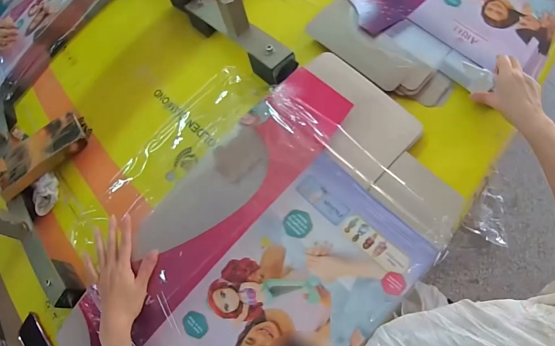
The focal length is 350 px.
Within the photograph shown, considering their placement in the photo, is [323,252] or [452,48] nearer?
[323,252]

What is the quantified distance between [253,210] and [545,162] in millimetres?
382

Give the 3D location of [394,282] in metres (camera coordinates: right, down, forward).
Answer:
(0.135, 0.131, 0.381)

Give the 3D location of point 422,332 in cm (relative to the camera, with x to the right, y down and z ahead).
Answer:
(13.2, 15.5, 28.7)

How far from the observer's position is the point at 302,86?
0.488 metres

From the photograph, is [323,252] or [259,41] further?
[259,41]

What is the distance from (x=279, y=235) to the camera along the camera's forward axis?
42.8cm

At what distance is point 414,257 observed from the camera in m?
0.387

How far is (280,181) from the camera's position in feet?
1.462

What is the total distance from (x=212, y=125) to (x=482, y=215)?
105.9 cm

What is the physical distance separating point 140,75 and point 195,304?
17.55 inches

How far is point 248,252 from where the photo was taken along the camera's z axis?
0.425 m

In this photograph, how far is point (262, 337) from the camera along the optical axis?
0.389m

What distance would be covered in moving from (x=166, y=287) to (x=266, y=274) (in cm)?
13.9

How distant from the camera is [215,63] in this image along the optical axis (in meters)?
0.611

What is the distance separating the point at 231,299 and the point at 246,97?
1.048 feet

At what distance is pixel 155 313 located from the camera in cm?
42.2

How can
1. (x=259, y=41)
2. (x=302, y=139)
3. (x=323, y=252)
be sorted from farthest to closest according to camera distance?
(x=259, y=41), (x=302, y=139), (x=323, y=252)

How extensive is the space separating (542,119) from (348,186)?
0.905ft

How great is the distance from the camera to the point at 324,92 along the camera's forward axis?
47.7 centimetres

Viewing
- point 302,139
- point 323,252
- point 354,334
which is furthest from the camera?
point 302,139

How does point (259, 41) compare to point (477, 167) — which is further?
point (259, 41)

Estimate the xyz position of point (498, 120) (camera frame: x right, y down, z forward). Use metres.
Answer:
(0.359, -0.089, 0.484)
